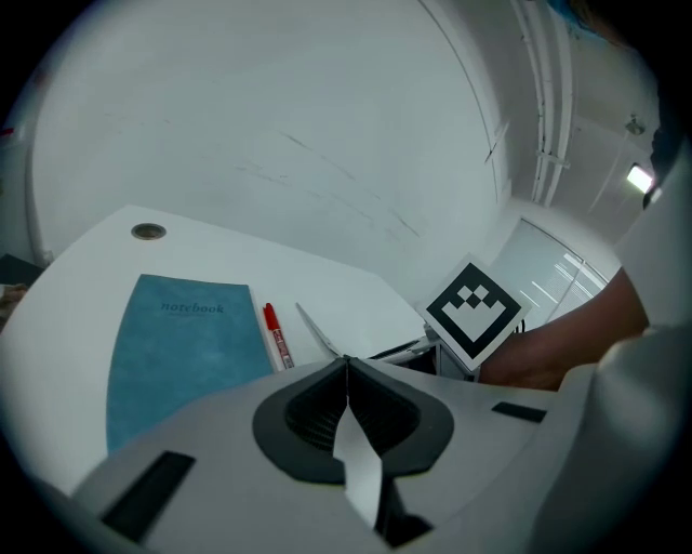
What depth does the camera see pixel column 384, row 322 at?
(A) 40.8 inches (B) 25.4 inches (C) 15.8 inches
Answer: C
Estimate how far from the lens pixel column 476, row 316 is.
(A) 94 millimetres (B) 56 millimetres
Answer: A
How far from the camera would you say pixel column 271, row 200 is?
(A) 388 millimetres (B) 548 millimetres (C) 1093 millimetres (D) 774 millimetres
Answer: B
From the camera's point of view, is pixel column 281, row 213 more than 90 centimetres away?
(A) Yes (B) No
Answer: B
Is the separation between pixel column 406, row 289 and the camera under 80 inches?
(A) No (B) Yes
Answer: B
